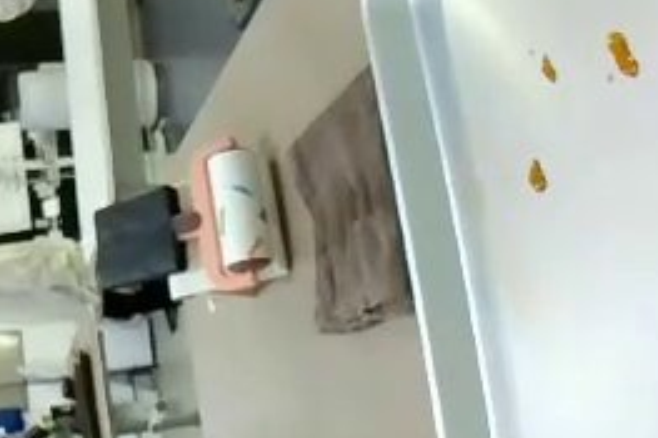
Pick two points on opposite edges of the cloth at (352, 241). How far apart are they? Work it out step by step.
Real span: about 16.0 cm
Edge pixels: (329, 106), (367, 328)
Span in the image = sqrt((367 - 329)^2 + (328 - 106)^2) = 225 px
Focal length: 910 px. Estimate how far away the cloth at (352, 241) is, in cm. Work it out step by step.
Depth = focal length * real span / span in the image = 910 * 16.0 / 225 = 64.7 cm
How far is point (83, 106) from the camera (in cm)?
218.4
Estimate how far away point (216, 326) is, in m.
1.079
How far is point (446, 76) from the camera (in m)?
0.496
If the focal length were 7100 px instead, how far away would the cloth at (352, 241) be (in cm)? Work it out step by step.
Depth = focal length * real span / span in the image = 7100 * 16.0 / 225 = 504.9 cm
